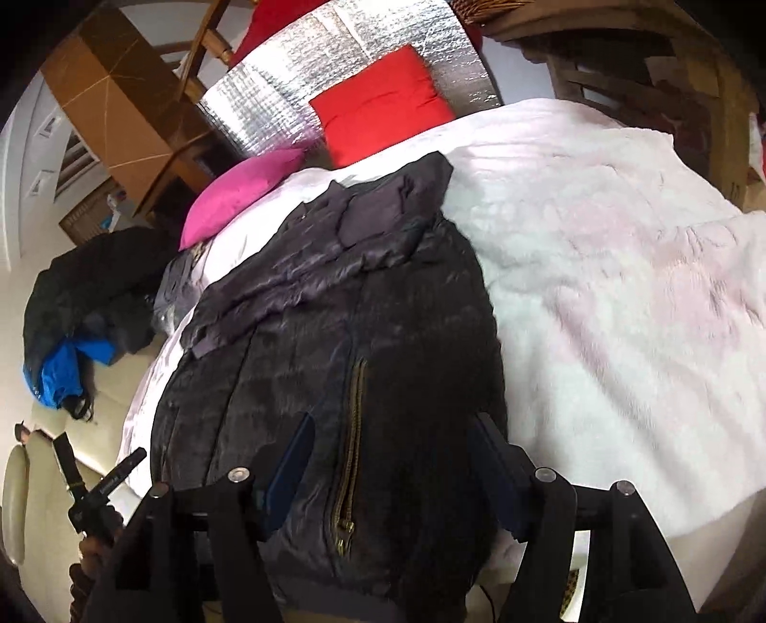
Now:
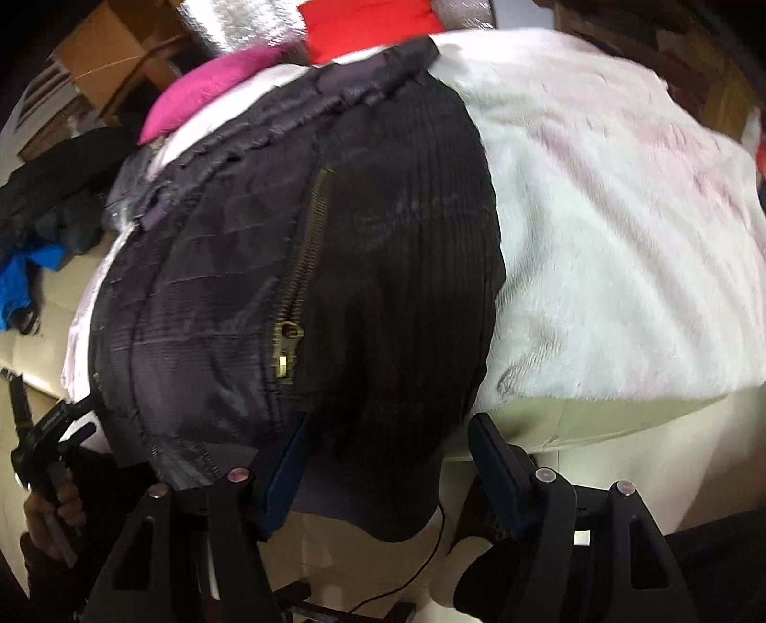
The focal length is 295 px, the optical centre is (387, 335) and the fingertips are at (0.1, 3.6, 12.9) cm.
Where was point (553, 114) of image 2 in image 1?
[568, 280]
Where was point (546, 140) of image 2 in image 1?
[559, 314]
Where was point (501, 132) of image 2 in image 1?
[516, 305]
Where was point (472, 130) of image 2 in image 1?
[488, 315]
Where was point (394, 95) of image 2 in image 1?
[413, 254]
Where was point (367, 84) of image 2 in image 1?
[386, 246]
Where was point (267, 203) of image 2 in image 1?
[311, 388]
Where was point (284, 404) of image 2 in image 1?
[345, 571]
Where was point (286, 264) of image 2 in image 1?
[336, 469]
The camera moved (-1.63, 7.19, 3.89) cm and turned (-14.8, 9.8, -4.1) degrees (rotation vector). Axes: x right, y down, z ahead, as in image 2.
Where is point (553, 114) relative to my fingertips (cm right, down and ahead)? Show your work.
In image 1: (568, 280)
Lens distortion: too large to triangulate
Estimated depth ≈ 13.8 cm
Right of the camera ≈ 11.8 cm
Down from the camera ≈ -15.7 cm
From the fingertips = (right, down, depth) - fingertips = (11.8, -15.7, 13.8) - (0.1, 3.6, 12.9) = (11.7, -19.3, 0.9) cm
Would closing now pinch that exact spot? no
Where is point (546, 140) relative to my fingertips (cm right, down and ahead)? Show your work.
In image 1: (559, 314)
Lens distortion: too large to triangulate
Estimated depth ≈ 13.6 cm
Right of the camera ≈ 10.1 cm
Down from the camera ≈ -12.4 cm
From the fingertips = (right, down, depth) - fingertips = (10.1, -12.4, 13.6) - (0.1, 3.6, 12.9) = (10.0, -16.0, 0.7) cm
Would closing now pinch that exact spot? no
